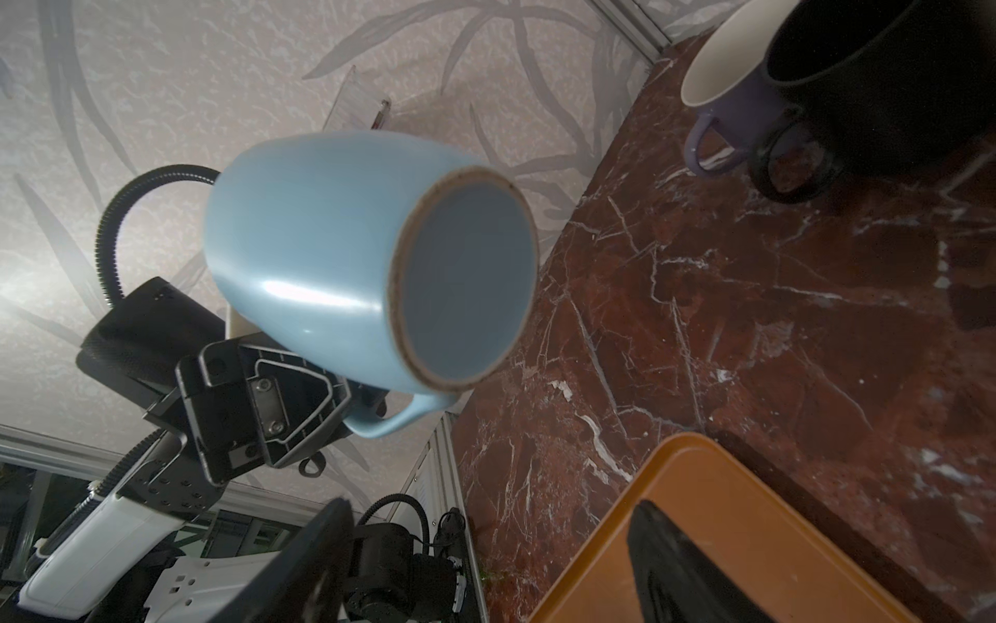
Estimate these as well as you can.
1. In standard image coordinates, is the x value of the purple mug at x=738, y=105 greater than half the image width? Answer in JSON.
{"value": "yes"}
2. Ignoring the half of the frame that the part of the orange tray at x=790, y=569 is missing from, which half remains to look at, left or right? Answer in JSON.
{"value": "right"}
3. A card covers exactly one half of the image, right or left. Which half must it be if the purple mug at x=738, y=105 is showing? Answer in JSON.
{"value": "left"}
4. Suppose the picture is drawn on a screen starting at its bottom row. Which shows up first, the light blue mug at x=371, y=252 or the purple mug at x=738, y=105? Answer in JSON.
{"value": "the light blue mug"}
